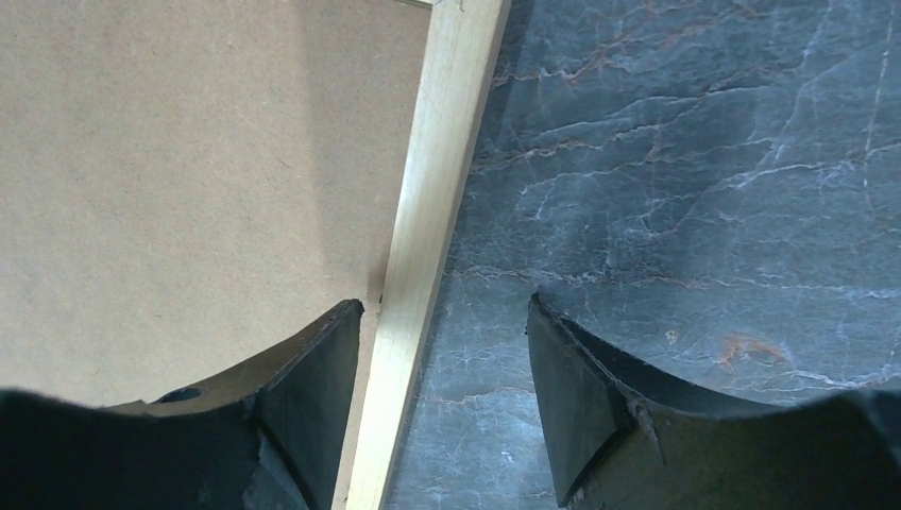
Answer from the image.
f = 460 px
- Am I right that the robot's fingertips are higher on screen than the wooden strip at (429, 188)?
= no
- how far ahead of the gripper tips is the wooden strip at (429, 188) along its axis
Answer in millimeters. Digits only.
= 20
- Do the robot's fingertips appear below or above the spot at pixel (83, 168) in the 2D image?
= below
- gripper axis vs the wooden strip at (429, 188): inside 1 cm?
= no
